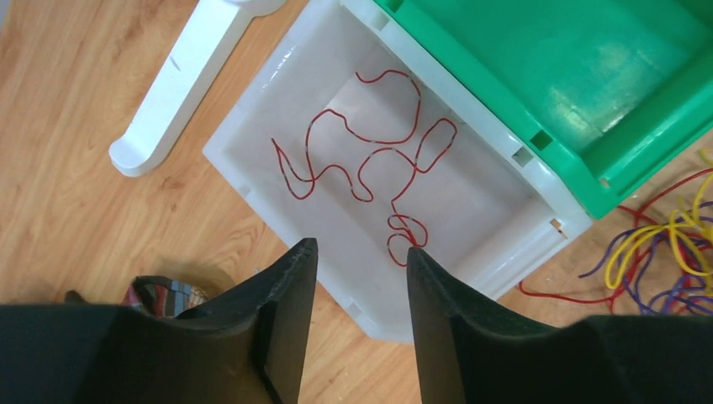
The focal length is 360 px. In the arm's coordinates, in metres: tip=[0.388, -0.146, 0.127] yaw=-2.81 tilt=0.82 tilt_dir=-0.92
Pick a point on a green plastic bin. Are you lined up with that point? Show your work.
Green plastic bin: at (588, 71)
Spot straight below the gripper: (413, 218)
Gap right in the image ≈ 0.101 m
Gap up in the image ≈ 0.092 m
Image right, in the arm's axes = (cos(yaw), sin(yaw)) = (cos(-2.81), sin(-2.81)) = (-0.946, -0.326)
Image up, in the arm's axes = (-sin(yaw), cos(yaw)) = (0.326, -0.946)
Move = gap right · image right + gap up · image up = 0.101 · (-0.946, -0.326) + 0.092 · (0.326, -0.946) = (-0.066, -0.120) m
Goal = tip + move = (0.388, -0.146) + (-0.066, -0.120) = (0.322, -0.266) m
Distance to move = √((-0.066)² + (-0.120)²) = 0.137 m
Lined up (within 0.02 m)? 0.137 ≥ 0.02, so no
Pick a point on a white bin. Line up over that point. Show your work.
White bin: at (496, 208)
Spot straight below the gripper: (413, 218)
Gap right in the image ≈ 0.054 m
Gap up in the image ≈ 0.009 m
Image right, in the arm's axes = (cos(yaw), sin(yaw)) = (cos(-2.81), sin(-2.81)) = (-0.946, -0.326)
Image up, in the arm's axes = (-sin(yaw), cos(yaw)) = (0.326, -0.946)
Move = gap right · image right + gap up · image up = 0.054 · (-0.946, -0.326) + 0.009 · (0.326, -0.946) = (-0.048, -0.026) m
Goal = tip + move = (0.388, -0.146) + (-0.048, -0.026) = (0.340, -0.172) m
Distance to move = √((-0.048)² + (-0.026)²) = 0.055 m
Already lined up (within 0.02 m)? 0.055 ≥ 0.02, so no
